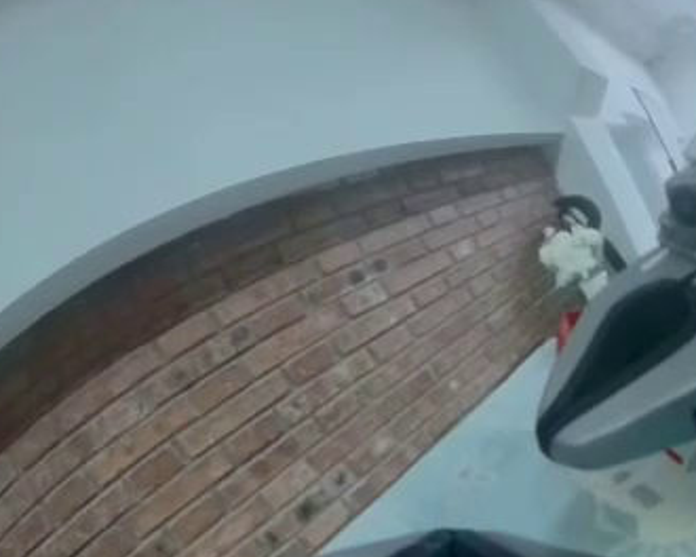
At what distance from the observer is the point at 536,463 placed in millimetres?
397

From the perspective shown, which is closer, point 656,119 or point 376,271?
point 376,271

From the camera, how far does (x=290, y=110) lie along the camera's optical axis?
696mm

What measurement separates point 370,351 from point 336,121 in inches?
20.37

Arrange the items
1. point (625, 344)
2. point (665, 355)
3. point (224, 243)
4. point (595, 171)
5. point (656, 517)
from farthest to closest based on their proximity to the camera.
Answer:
point (595, 171) > point (224, 243) > point (656, 517) > point (625, 344) > point (665, 355)

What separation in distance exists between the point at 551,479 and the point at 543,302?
77.3 cm

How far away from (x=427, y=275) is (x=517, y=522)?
63.3 centimetres

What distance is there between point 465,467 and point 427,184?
2.559 ft

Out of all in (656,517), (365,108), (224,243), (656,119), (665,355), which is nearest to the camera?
(665,355)

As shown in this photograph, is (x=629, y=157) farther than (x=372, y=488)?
Yes

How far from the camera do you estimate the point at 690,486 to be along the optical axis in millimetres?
127

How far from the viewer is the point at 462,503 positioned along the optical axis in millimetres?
414

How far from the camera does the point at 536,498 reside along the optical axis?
32.5 cm

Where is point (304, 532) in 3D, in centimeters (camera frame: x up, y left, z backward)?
(-49.5, 11.7, -51.9)

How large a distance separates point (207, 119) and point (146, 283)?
0.329 metres

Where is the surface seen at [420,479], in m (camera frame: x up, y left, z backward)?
(-0.415, -0.138, -0.560)

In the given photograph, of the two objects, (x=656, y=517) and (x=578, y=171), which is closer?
(x=656, y=517)

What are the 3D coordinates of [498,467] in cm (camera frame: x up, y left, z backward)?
(-32.8, -25.9, -44.9)

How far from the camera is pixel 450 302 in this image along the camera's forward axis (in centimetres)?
83.5

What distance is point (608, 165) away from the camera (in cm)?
114.9

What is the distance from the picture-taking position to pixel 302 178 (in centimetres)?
71.8

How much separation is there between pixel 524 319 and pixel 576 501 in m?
0.713

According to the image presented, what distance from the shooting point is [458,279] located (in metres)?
0.871
